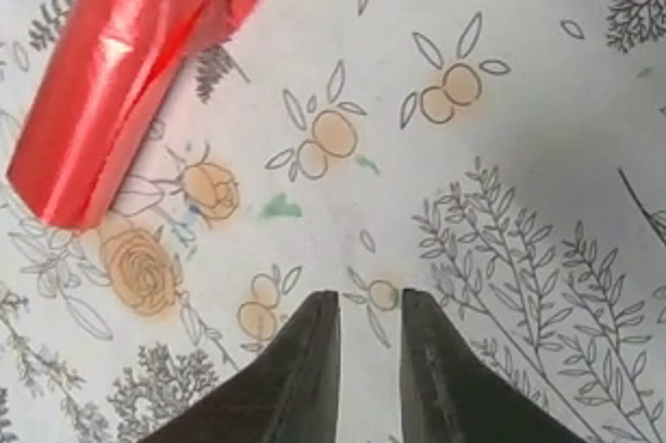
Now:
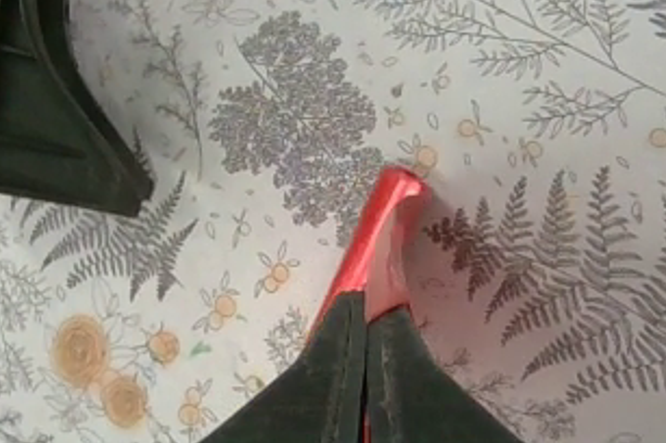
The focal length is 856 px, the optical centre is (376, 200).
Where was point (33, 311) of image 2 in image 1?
out of view
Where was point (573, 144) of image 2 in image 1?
out of view
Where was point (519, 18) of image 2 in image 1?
out of view
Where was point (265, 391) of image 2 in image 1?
on the gripper
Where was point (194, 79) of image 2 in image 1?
out of view
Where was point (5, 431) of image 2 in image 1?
out of view
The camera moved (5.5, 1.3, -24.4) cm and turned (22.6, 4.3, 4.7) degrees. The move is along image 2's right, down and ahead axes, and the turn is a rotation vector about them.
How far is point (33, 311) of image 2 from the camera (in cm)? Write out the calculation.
Same point in image 1: out of view, so can't triangulate
Estimated depth ≈ 49.6 cm
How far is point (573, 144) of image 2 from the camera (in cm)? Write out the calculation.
Same point in image 1: out of view, so can't triangulate
Estimated depth ≈ 38.9 cm
